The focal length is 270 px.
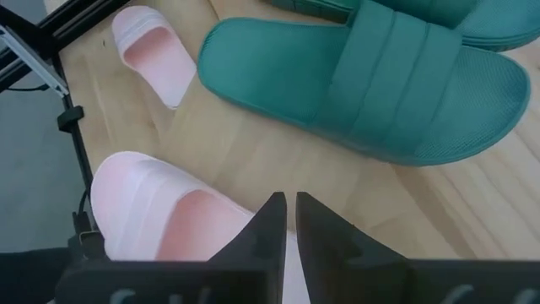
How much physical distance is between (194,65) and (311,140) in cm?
30.3

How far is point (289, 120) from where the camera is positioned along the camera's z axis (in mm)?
226

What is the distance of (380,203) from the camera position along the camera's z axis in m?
0.358

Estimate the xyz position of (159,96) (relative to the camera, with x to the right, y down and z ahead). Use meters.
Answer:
(-0.193, -0.102, 0.484)

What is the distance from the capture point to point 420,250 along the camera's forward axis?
1.100ft

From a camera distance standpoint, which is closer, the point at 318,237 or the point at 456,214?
the point at 318,237

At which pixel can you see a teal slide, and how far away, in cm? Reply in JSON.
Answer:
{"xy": [380, 77], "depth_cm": 18.3}

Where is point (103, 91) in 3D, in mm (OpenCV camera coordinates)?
(-317, -120, 523)

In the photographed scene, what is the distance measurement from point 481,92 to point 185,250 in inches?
9.81

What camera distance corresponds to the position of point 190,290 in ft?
0.115

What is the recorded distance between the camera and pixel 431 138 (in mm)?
194

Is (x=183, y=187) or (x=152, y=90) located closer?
(x=183, y=187)

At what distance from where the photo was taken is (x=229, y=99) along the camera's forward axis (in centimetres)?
25.3

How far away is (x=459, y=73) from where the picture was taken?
184 millimetres

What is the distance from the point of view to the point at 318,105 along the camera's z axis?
20.8 cm

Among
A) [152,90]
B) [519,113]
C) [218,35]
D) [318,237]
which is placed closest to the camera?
[318,237]

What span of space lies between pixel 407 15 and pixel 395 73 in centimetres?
4.4
